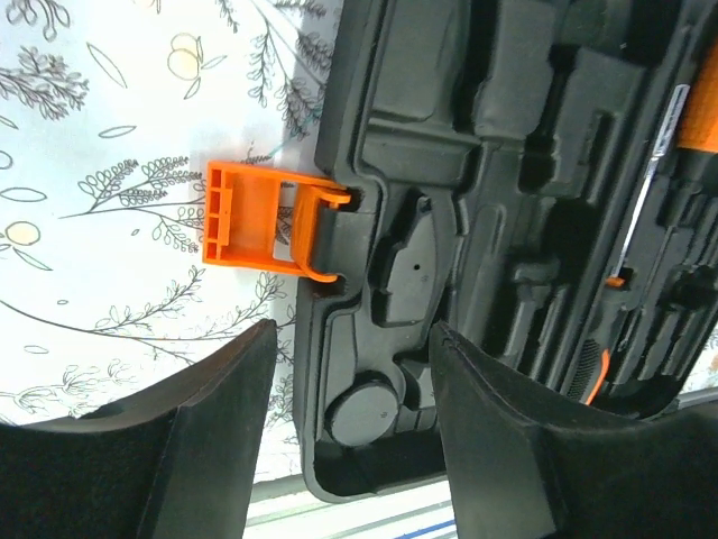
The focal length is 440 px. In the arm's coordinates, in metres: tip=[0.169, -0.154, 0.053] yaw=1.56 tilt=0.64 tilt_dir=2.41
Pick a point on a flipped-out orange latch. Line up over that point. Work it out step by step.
Flipped-out orange latch: at (256, 213)
Going straight down, the gripper lands at: (334, 312)
Gap right in the image ≈ -0.019 m
Gap up in the image ≈ 0.033 m
Image right, in the arm's axes = (cos(yaw), sin(yaw)) = (cos(1.56), sin(1.56)) = (0.011, 1.000)
Image up, in the arm's axes = (-sin(yaw), cos(yaw)) = (-1.000, 0.011)
Move = gap right × image right + gap up × image up = -0.019 × (0.011, 1.000) + 0.033 × (-1.000, 0.011) = (-0.033, -0.019) m
New position = tip + move = (0.169, -0.154) + (-0.033, -0.019) = (0.136, -0.173) m
Distance to move = √((-0.033)² + (-0.019)²) = 0.038 m
Lined up to begin with (within 0.02 m)? 0.038 ≥ 0.02, so no
